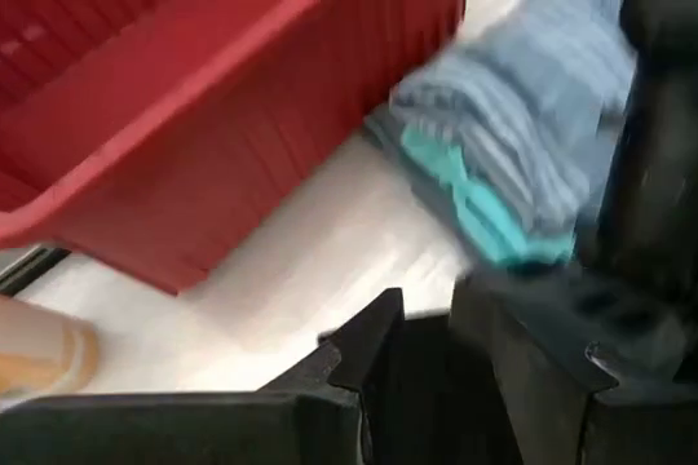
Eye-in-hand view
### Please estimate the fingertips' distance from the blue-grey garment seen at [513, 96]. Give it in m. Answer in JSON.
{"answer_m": 0.282}

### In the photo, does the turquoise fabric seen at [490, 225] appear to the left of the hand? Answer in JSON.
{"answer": false}

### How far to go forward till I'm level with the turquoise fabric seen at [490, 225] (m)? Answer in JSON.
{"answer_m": 0.268}

